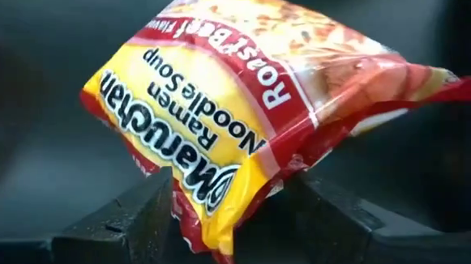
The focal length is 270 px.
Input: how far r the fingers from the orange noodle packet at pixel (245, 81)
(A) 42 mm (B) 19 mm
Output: A
